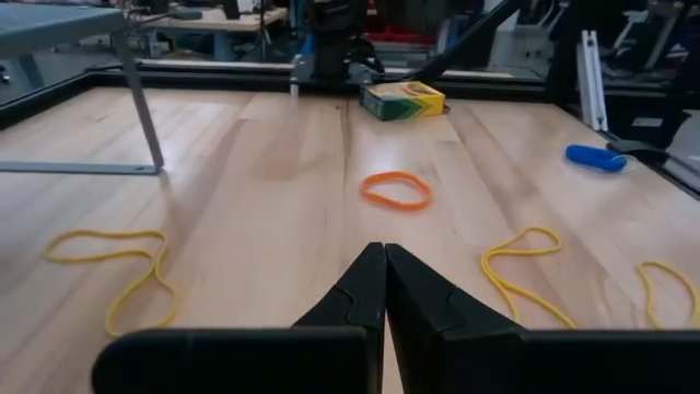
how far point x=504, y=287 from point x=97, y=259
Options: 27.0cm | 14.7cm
27.0cm
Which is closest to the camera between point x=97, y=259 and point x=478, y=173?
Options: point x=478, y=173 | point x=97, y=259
point x=97, y=259
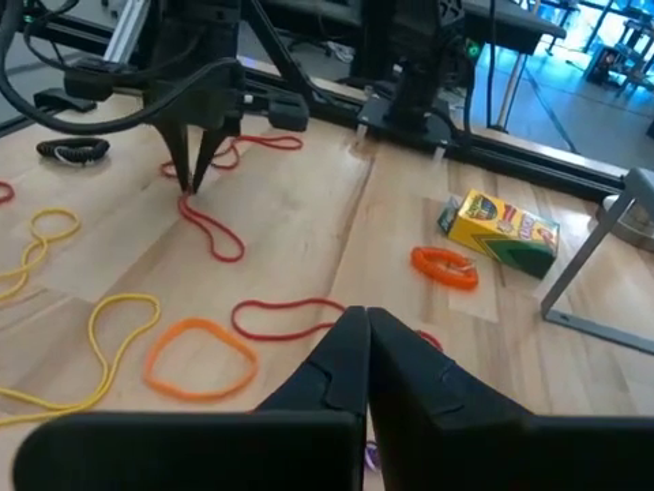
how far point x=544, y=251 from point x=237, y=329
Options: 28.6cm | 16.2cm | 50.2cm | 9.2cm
28.6cm
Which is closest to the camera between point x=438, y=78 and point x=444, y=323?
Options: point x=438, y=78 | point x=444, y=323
point x=444, y=323
